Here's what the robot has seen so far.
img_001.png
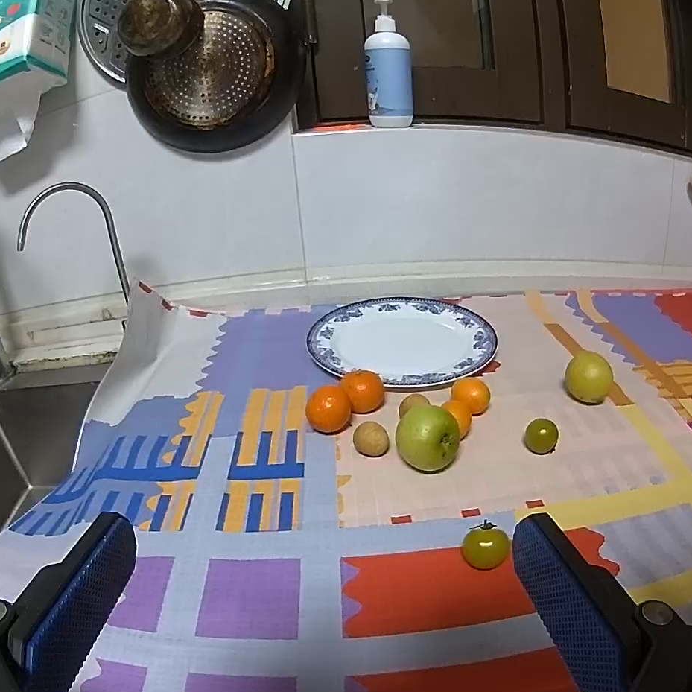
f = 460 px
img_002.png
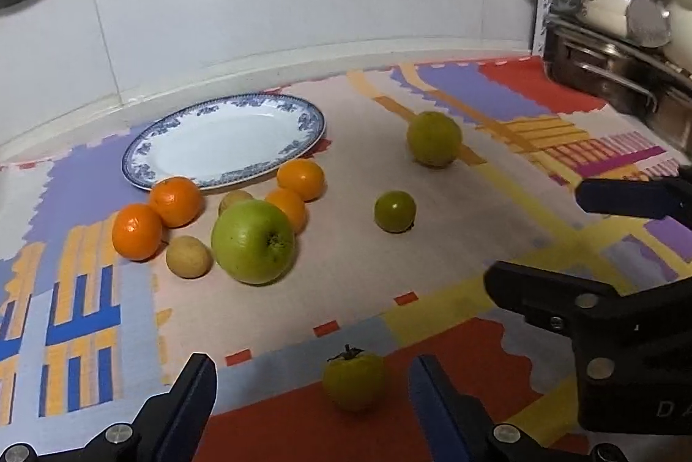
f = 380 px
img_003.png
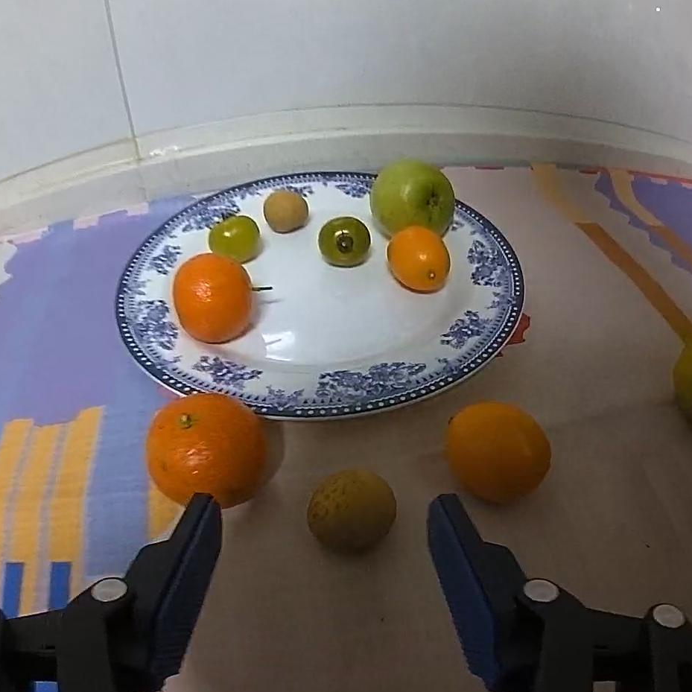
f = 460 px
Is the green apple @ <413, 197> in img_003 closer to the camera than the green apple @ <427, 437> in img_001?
yep
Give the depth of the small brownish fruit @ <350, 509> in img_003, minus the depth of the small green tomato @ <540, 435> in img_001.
-20cm
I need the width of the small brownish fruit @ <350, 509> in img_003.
3cm
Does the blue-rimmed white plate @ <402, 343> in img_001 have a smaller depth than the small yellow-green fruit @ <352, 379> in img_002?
nope
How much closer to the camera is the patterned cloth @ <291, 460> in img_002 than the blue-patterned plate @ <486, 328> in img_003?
4cm
